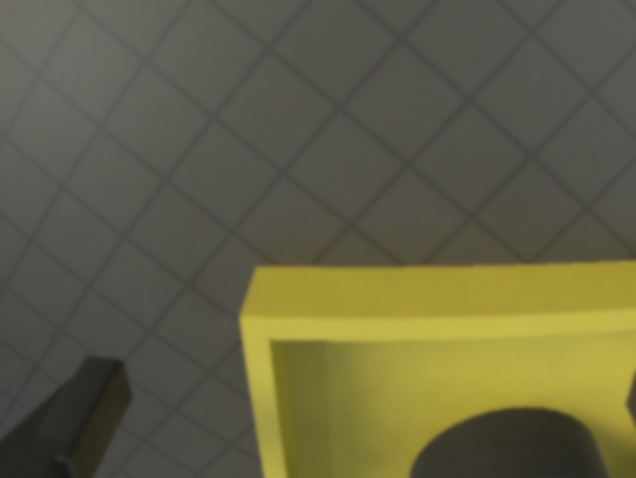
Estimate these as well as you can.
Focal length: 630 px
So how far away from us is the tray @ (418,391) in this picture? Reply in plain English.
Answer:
From the lens, the tray @ (418,391) is about 0.136 m away.
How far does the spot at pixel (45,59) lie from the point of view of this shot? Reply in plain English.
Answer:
The camera sees the spot at pixel (45,59) at a depth of 0.112 m.
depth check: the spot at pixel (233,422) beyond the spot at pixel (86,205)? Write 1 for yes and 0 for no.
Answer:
1
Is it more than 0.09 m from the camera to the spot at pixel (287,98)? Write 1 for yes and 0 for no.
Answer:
1
